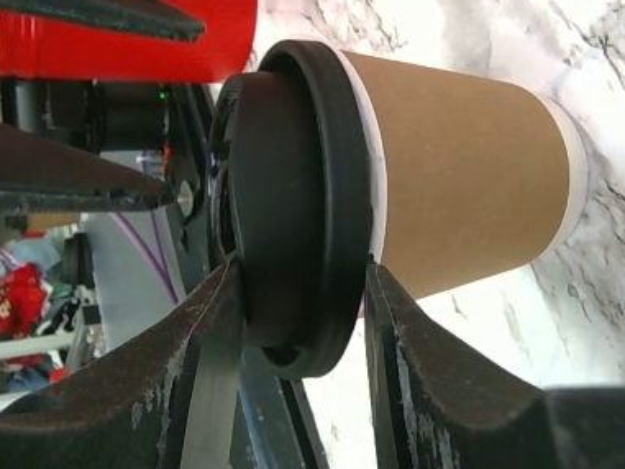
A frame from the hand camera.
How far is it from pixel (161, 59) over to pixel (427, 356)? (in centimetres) Looks like 36.5cm.
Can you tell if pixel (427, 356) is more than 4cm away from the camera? yes
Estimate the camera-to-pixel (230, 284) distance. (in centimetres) About 13.4cm from the camera.
